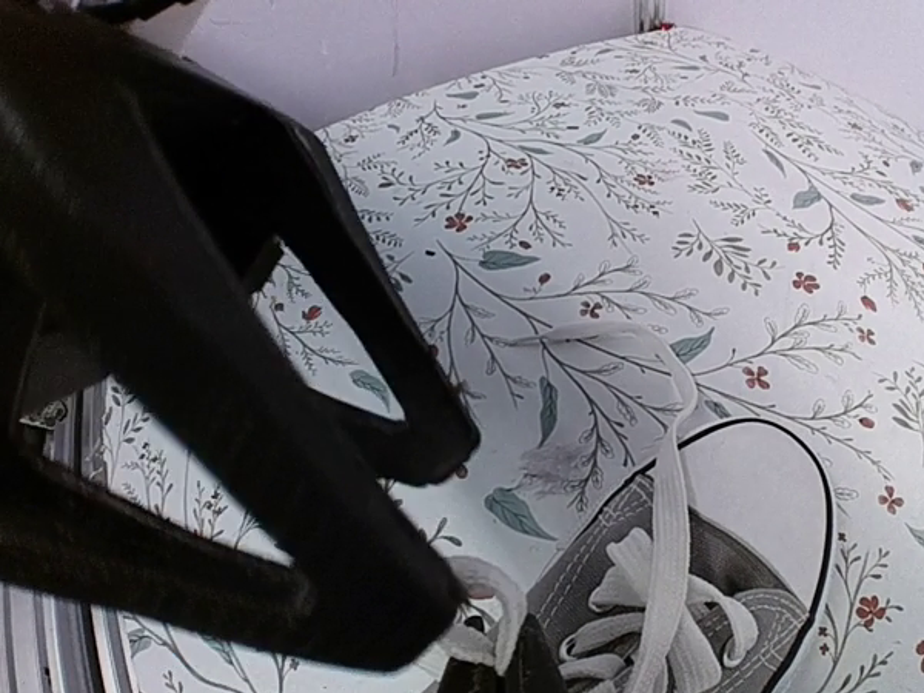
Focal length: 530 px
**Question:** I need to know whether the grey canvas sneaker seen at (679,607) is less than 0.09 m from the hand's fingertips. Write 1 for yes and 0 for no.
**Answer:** 1

